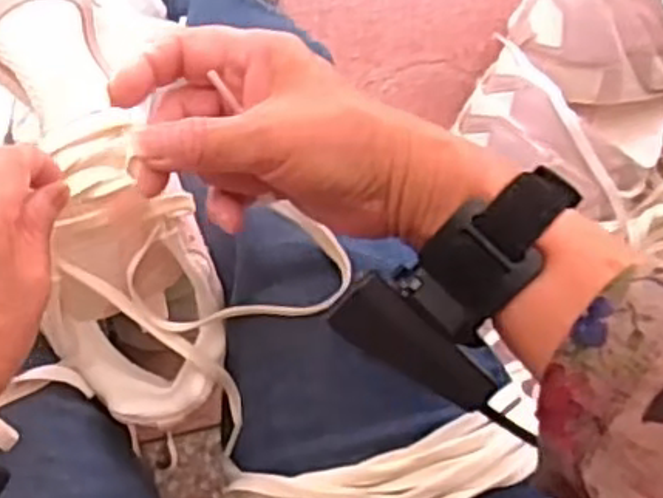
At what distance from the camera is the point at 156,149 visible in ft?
1.118

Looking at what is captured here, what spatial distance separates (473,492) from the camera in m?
0.428

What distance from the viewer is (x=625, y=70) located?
806 millimetres

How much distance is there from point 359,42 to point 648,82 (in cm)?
26.3

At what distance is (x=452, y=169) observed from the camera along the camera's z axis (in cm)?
33.7

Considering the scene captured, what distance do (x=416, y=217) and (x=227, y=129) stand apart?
78 millimetres

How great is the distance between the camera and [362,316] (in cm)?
37.0

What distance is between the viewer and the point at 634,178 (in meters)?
0.804

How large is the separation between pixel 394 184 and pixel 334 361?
12.2 centimetres

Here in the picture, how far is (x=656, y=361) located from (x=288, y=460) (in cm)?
19.8

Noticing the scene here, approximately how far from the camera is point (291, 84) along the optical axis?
0.347m

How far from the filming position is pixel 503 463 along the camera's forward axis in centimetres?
43.4

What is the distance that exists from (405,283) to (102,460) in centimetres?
18.9

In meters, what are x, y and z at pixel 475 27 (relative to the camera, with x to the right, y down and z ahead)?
(0.135, -0.218, 0.945)

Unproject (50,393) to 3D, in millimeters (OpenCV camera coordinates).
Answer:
(-142, 73, 427)

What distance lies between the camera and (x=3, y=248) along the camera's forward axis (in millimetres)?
313

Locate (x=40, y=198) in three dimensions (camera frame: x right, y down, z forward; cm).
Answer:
(-12.2, -2.1, 36.0)

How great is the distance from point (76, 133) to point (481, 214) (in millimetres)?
186
